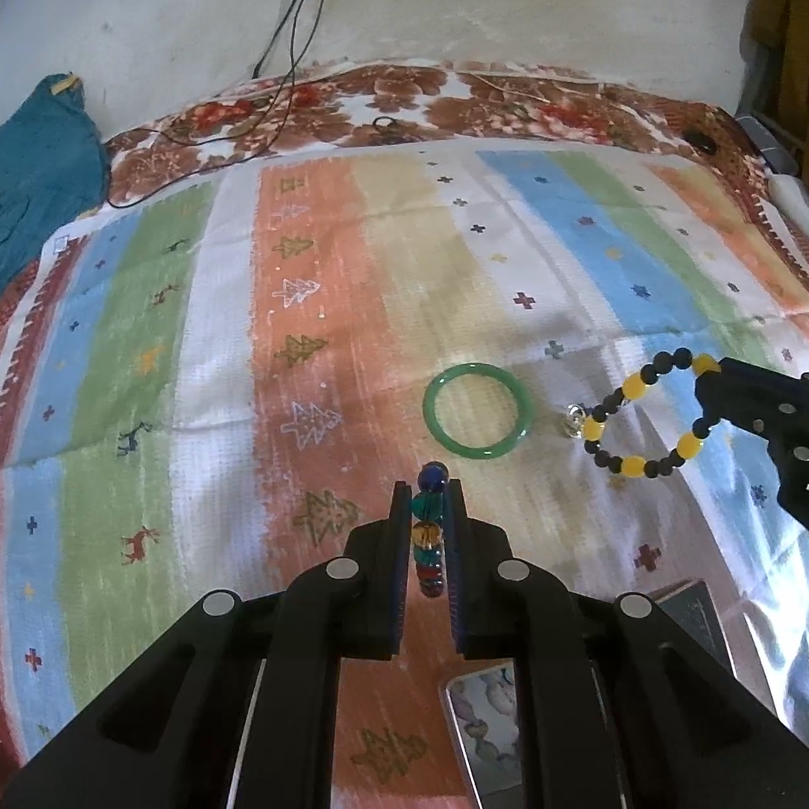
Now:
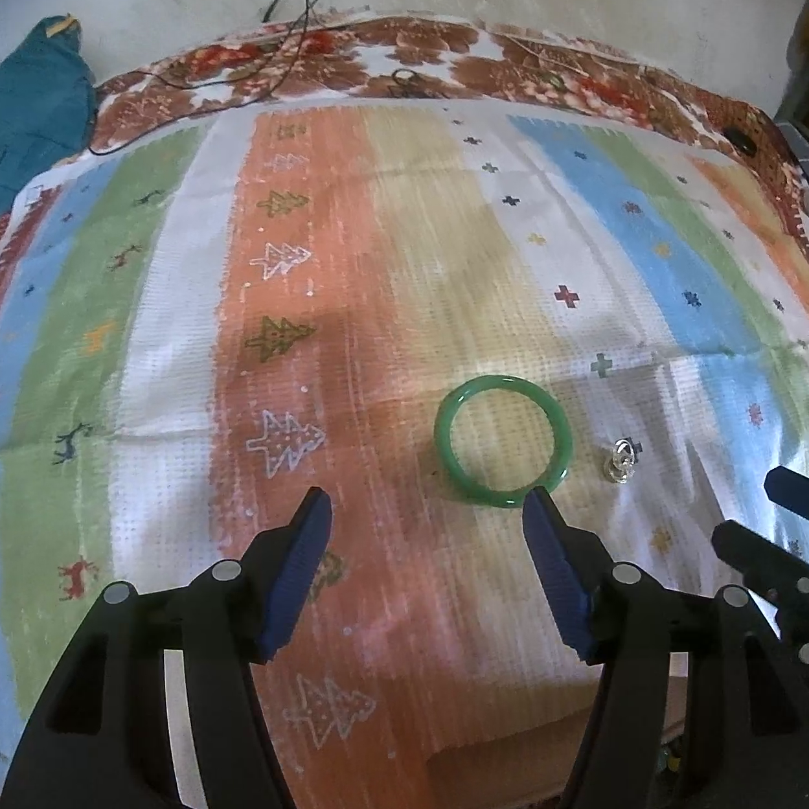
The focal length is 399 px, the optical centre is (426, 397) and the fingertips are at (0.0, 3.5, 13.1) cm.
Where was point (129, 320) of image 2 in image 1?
[176, 343]
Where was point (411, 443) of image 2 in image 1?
[405, 418]
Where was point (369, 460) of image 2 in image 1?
[375, 433]
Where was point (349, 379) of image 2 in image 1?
[357, 376]
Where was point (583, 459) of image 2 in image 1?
[543, 421]
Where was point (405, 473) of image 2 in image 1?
[402, 440]
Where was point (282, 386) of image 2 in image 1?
[306, 383]
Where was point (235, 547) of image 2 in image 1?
[275, 503]
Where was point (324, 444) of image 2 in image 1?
[340, 423]
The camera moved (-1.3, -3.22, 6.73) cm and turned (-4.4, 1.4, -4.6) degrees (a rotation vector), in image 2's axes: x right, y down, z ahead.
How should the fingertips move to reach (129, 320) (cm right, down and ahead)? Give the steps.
Match in image 1: (176, 343)
Lens distortion: too large to triangulate
Depth ≈ 21.5 cm
Right of the camera ≈ -20.5 cm
Down from the camera ≈ -5.3 cm
From the fingertips = (right, down, depth) - fingertips = (-20.5, -5.3, 21.5) - (0.0, 3.5, 13.1) = (-20.5, -8.8, 8.4) cm
If I closed now, would that point be between the fingertips? no
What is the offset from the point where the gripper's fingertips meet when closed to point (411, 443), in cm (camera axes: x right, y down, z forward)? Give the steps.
Match in image 1: (405, 418)
Lens distortion: small
With the camera's turn undone = (405, 418) rotated by (4.4, -1.4, 4.6) degrees = (395, 385)
Disparity in y = 385 - 443 = -58 px
Pixels from centre = 385 - 397 = -12 px
Depth = (focal length × move down - pixels from centre × move ahead) / disparity = (399 × (-3.22) - (-12) × 6.73) / (-58) = (-1284.78 - (-80.76)) / (-58) = -1204.02 / (-58) = 20.8 cm
Right of the camera = (x - centre x) × depth / focal length = (411 - 426) × 20.8 / 399 = -0.8 cm
Down from the camera = (y - centre y) × depth / focal length = (443 - 397) × 20.8 / 399 = 2.4 cm
From the fingertips = (right, down, depth) - fingertips = (-0.8, 2.4, 20.8) - (0.0, 3.5, 13.1) = (-0.8, -1.1, 7.7) cm
If I closed now, would that point be between the fingertips? no
